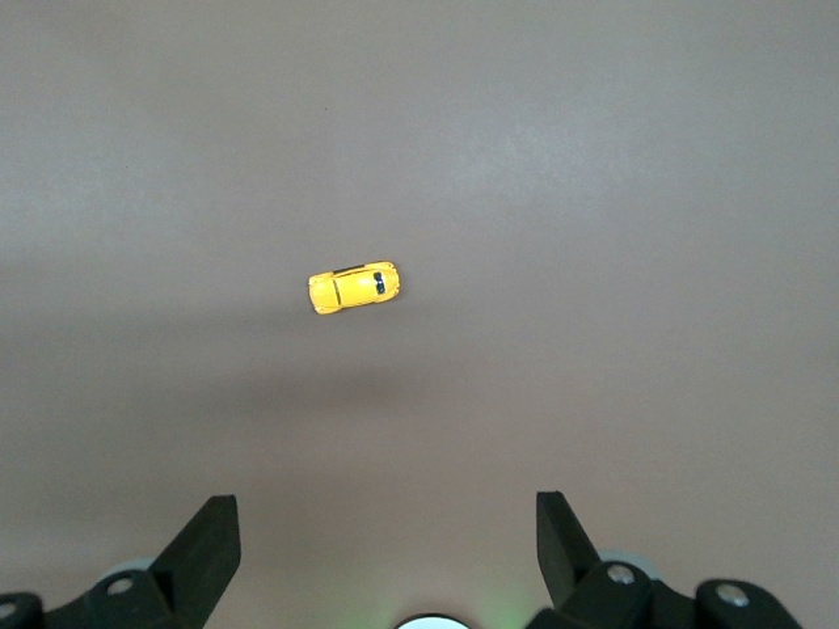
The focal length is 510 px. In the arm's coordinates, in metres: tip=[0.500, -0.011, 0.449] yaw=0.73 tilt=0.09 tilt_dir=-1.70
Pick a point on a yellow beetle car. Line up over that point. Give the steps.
Yellow beetle car: at (371, 282)
Spot straight below the gripper: (435, 300)
Error right in the image ~ -0.072 m
Error up in the image ~ 0.026 m
Image right, in the arm's axes = (cos(yaw), sin(yaw)) = (cos(0.73), sin(0.73)) = (0.745, 0.667)
Image up, in the arm's axes = (-sin(yaw), cos(yaw)) = (-0.667, 0.745)
Move = error right * image right + error up * image up = -0.072 * (0.745, 0.667) + 0.026 * (-0.667, 0.745) = (-0.071, -0.029) m
Goal = tip + move = (0.500, -0.011) + (-0.071, -0.029) = (0.429, -0.040) m
Length of the move = sqrt((-0.071)**2 + (-0.029)**2) = 0.077 m
Lined up to begin with (within 0.02 m)? 0.077 >= 0.02, so no
